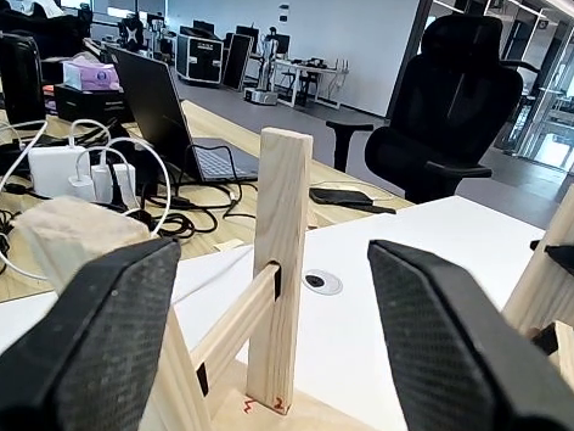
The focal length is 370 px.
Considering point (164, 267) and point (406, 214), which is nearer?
point (164, 267)

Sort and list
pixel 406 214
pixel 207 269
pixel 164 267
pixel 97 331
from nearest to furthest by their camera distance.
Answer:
pixel 97 331, pixel 164 267, pixel 207 269, pixel 406 214

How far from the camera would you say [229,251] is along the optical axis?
1.848 feet

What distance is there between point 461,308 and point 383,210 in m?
0.819

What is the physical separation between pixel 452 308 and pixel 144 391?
6.3 centimetres

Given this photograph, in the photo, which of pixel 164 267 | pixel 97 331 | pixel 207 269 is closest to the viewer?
pixel 97 331

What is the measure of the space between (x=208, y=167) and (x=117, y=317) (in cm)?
86.6

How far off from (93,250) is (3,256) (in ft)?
1.483

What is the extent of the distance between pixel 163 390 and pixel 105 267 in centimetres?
5.7

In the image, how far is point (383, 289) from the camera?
0.091 metres

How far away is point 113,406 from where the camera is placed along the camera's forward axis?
0.201ft

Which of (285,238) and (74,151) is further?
(74,151)

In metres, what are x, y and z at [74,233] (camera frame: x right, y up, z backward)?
(-0.055, -0.005, -0.094)

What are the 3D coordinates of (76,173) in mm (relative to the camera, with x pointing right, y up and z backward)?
(-302, 59, -525)

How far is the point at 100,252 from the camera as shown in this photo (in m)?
0.092

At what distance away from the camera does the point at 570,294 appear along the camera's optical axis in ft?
0.762

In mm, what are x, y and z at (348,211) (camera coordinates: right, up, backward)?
(135, 9, -817)

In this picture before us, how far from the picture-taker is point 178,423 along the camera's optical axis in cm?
11.7

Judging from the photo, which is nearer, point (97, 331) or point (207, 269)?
point (97, 331)

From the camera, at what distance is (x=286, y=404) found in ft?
0.766

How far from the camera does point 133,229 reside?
0.331 feet

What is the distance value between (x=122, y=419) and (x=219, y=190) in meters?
0.736

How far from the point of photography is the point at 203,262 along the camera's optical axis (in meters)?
0.523
